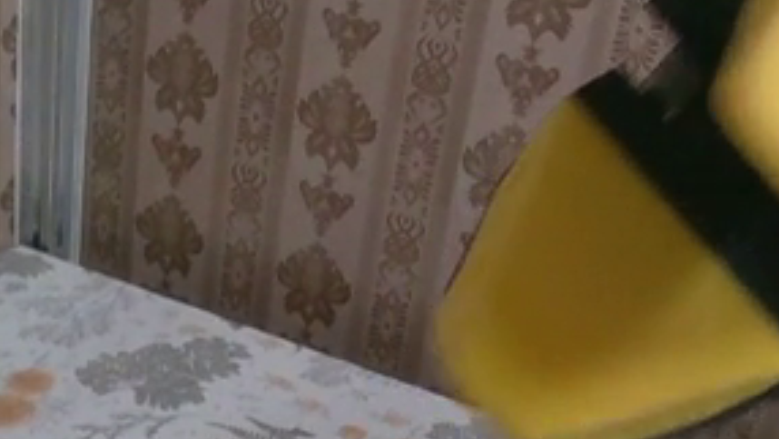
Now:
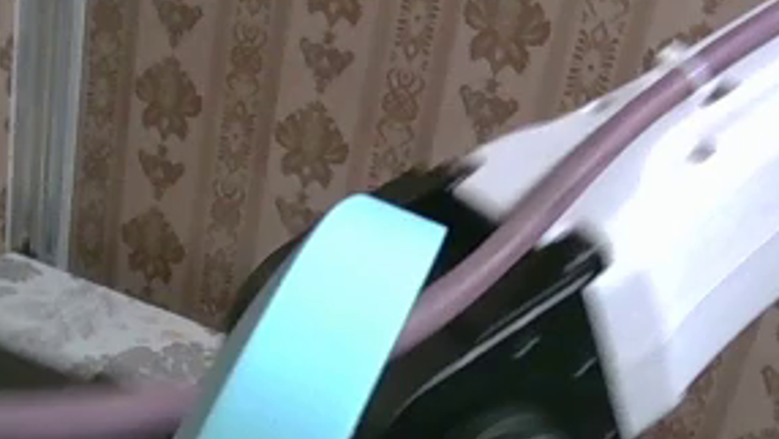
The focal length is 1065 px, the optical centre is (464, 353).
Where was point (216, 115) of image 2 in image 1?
[234, 95]
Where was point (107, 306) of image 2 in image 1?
[123, 301]
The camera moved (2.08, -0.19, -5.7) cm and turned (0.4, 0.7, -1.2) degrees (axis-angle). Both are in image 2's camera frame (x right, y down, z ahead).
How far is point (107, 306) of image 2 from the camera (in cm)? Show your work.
Match in image 1: (123, 301)
Lens distortion: small
Without the rotation = (123, 301) rotated by (-0.4, -0.7, 1.2) degrees = (110, 301)
Disparity in y = 301 − 306 = -5 px, too small to triangulate
Depth by eye ≈ 88.3 cm
